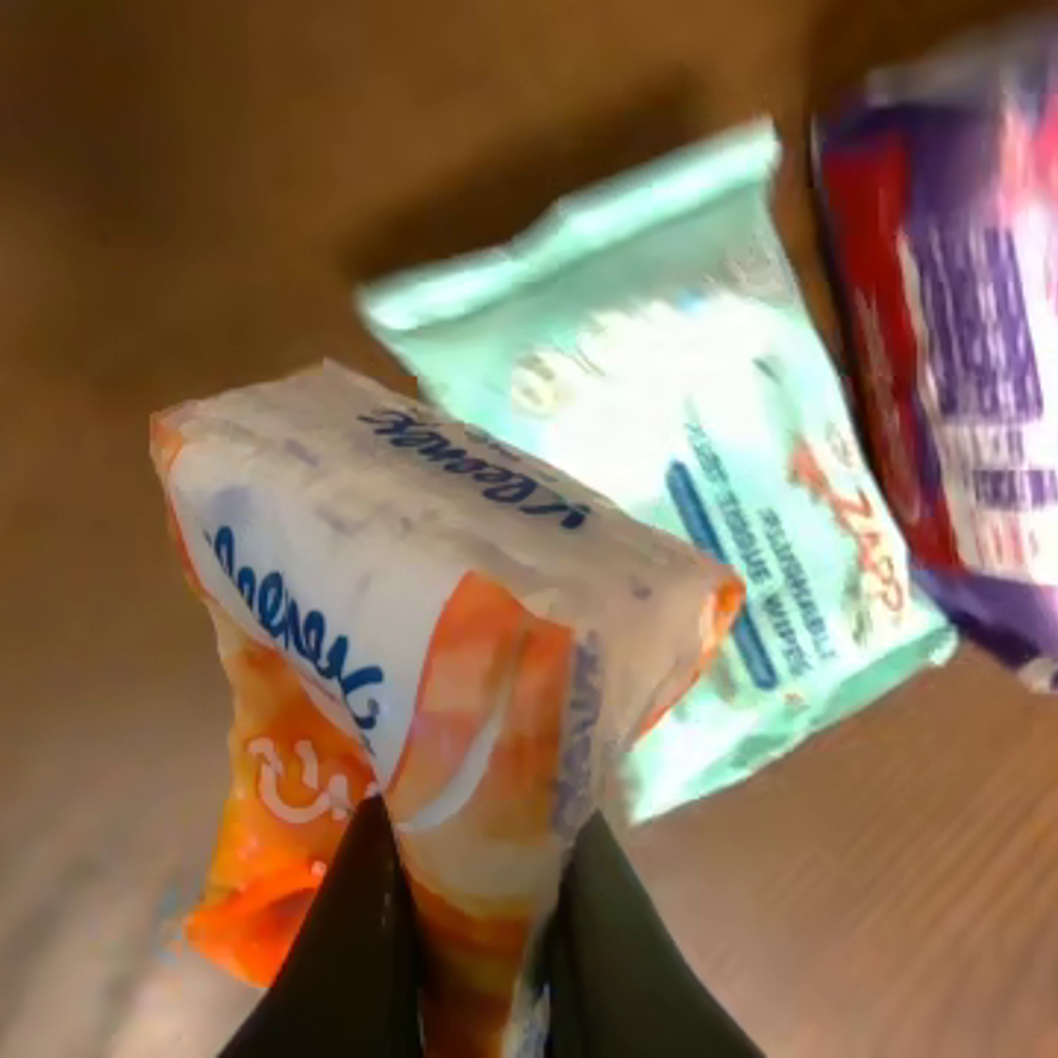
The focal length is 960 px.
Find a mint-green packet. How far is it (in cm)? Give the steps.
Location: (612, 339)
Opposite edges: (560, 204), (798, 738)
Apparent span = sqrt((798 - 560)^2 + (738 - 204)^2) = 585 px
Physical span ≈ 12.4 cm
Depth = focal length * physical span / apparent span = 960 * 12.4 / 585 = 20.3 cm
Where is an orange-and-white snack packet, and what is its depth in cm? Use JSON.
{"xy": [468, 627], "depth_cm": 6.8}
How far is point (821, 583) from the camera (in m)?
0.20
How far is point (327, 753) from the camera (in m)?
0.10
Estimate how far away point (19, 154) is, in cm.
17.9
